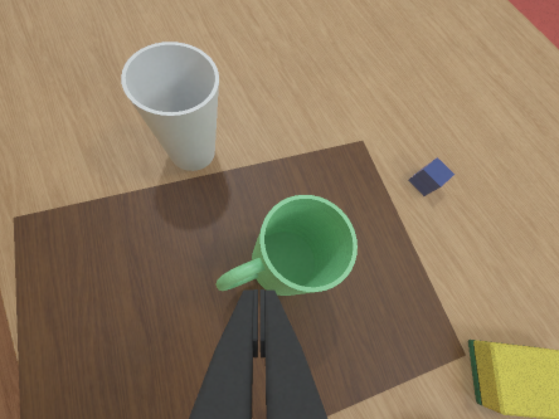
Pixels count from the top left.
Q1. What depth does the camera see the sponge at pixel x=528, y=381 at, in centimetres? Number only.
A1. 24.3

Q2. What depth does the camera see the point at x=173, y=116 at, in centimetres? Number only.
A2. 18.9

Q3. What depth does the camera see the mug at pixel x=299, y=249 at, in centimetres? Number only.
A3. 27.2

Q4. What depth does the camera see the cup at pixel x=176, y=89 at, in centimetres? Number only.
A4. 24.7

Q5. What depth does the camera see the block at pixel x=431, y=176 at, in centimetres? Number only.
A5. 30.6

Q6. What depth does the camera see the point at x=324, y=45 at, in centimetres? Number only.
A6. 39.3

